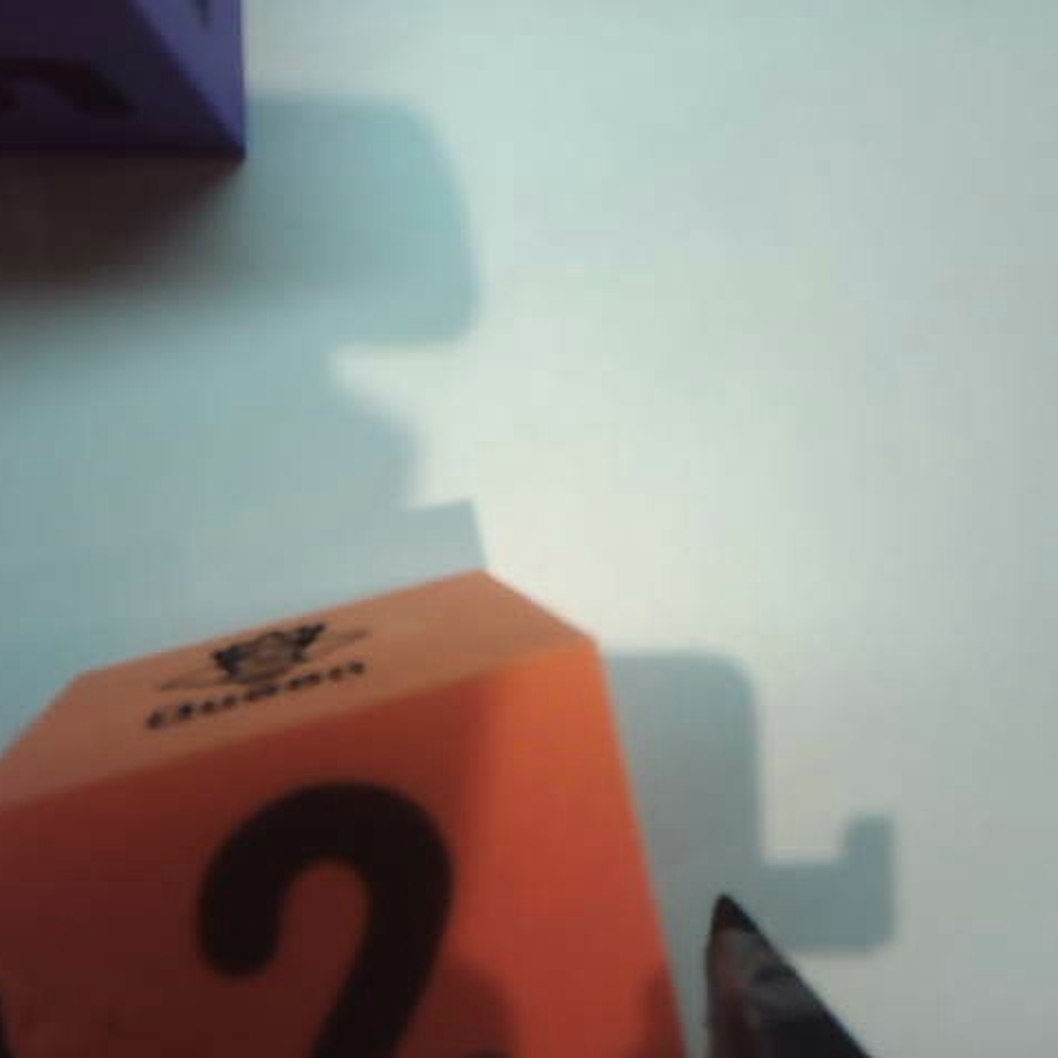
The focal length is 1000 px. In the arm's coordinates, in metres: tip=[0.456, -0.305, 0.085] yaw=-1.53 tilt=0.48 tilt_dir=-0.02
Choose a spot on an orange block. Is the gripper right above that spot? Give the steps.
Orange block: at (338, 832)
Spot straight below the gripper: (399, 932)
Gap right in the picture ≈ -0.003 m
Gap up in the picture ≈ 0.017 m
Picture right, in the arm's axes = (cos(yaw), sin(yaw)) = (cos(-1.53), sin(-1.53)) = (0.041, -0.999)
Picture up, in the arm's axes = (-sin(yaw), cos(yaw)) = (0.999, 0.041)
Move = gap right · picture right + gap up · picture up = -0.003 · (0.041, -0.999) + 0.017 · (0.999, 0.041) = (0.017, 0.004) m
Goal = tip + move = (0.456, -0.305) + (0.017, 0.004) = (0.473, -0.301) m
Length of the move = √(0.017² + 0.004²) = 0.017 m
Lined up (within 0.02 m)? 0.017 < 0.02, so yes
